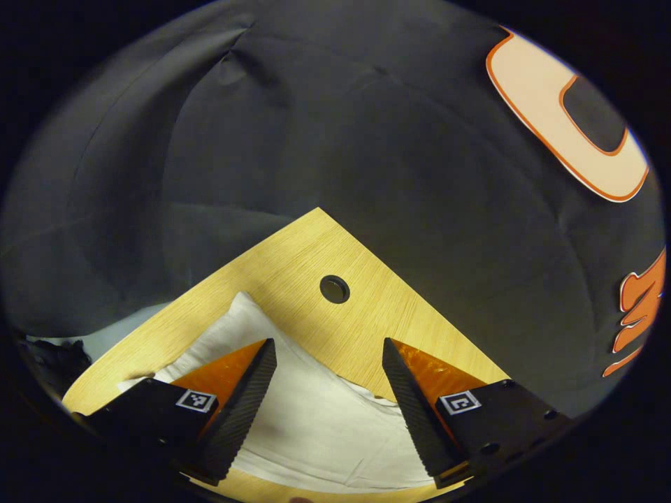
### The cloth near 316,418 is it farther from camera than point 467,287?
no

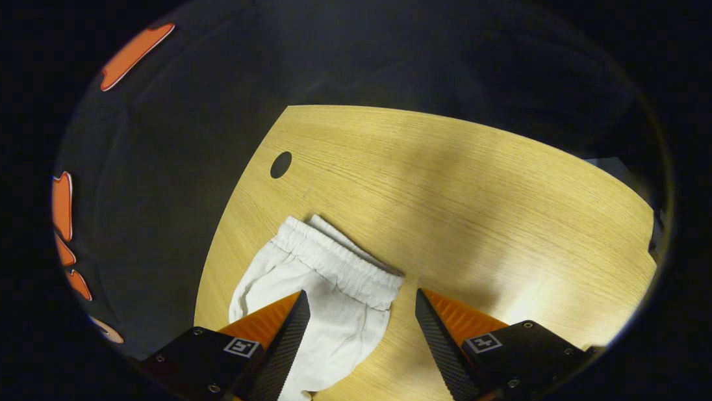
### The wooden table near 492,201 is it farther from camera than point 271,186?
no

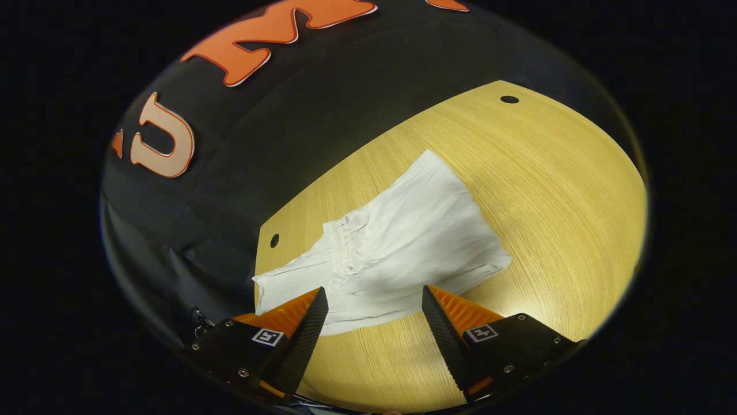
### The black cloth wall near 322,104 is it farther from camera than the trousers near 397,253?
yes

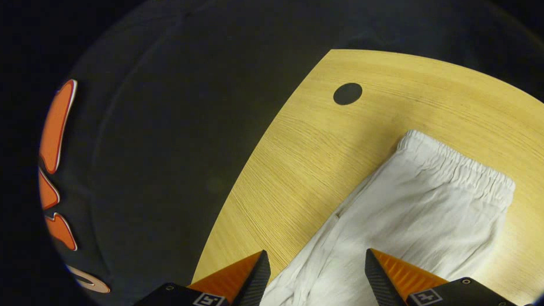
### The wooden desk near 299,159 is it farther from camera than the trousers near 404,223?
yes

